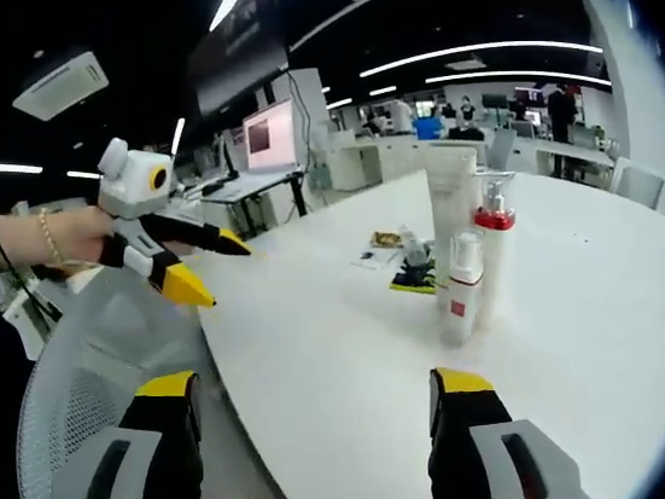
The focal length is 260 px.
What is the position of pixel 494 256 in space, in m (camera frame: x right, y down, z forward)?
(0.153, 0.005, 0.207)

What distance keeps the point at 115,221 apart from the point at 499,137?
2453mm

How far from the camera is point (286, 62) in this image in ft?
1.73

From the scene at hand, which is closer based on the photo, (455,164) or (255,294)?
(455,164)

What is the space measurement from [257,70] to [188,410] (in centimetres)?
81.1

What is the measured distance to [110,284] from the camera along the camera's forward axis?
0.24 meters

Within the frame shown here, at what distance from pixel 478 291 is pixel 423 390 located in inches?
4.09

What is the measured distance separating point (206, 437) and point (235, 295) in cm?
26.7

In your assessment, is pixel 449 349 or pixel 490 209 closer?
pixel 490 209

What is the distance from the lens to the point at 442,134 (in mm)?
2408

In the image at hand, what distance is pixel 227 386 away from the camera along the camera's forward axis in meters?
0.24

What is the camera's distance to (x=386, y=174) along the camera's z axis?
3.12m

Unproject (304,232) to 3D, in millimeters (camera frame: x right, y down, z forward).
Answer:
(-70, -43, 643)

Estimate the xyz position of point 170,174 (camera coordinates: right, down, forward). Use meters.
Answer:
(-0.181, -0.088, 0.240)

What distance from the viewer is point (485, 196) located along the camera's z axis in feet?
0.66

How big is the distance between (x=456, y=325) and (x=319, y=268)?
0.28 m

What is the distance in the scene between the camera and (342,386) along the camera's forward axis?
0.742 ft

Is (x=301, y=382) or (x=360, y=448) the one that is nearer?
(x=360, y=448)

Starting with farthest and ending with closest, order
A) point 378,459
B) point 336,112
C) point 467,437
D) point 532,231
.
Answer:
point 336,112 > point 532,231 > point 378,459 > point 467,437

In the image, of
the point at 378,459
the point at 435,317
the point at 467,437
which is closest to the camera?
the point at 467,437

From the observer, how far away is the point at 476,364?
0.683 feet

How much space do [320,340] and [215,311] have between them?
21.1 cm

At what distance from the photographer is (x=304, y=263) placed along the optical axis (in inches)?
19.08
